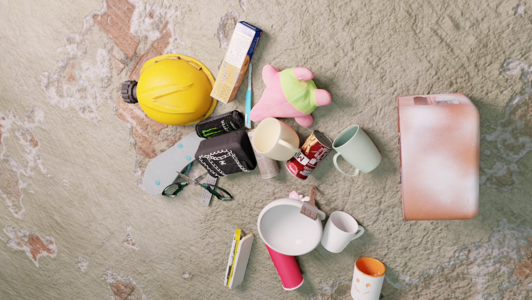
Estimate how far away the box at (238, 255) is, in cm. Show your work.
Opposite edges: (242, 231), (229, 288)
Real size across the view ~ 18.6 cm
Size in pixels = sqrt((242 - 229)**2 + (288 - 231)**2) = 58 px
Focal length ~ 380 px
Distance = focal length * real size / size in pixels = 380 * 18.6 / 58 = 121.9 cm
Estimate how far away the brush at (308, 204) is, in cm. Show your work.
Opposite edges: (313, 185), (310, 218)
Real size across the view ~ 8.6 cm
Size in pixels = sqrt((313 - 310)**2 + (218 - 185)**2) = 33 px
Distance = focal length * real size / size in pixels = 380 * 8.6 / 33 = 99.0 cm
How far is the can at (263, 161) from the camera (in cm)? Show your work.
Opposite edges: (254, 128), (271, 177)
Real size across the view ~ 14.4 cm
Size in pixels = sqrt((271 - 254)**2 + (177 - 128)**2) = 52 px
Distance = focal length * real size / size in pixels = 380 * 14.4 / 52 = 105.2 cm
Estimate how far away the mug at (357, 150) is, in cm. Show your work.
Opposite edges: (340, 132), (367, 172)
Real size across the view ~ 12.0 cm
Size in pixels = sqrt((367 - 340)**2 + (172 - 132)**2) = 48 px
Distance = focal length * real size / size in pixels = 380 * 12.0 / 48 = 95.0 cm
